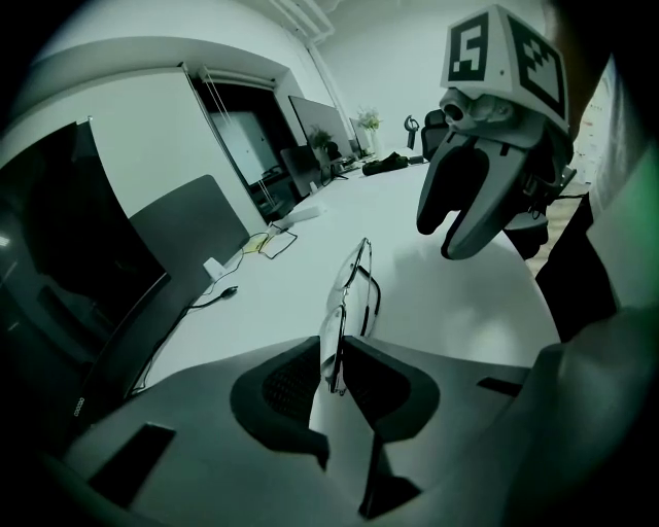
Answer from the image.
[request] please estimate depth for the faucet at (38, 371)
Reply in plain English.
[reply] I can't see the faucet here.
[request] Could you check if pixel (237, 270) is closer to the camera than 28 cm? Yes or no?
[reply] no
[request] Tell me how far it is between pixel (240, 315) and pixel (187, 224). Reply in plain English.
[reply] Around 29.8 cm, point to point.
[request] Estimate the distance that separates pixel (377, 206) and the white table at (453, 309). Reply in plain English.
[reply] They're about 30.2 cm apart.
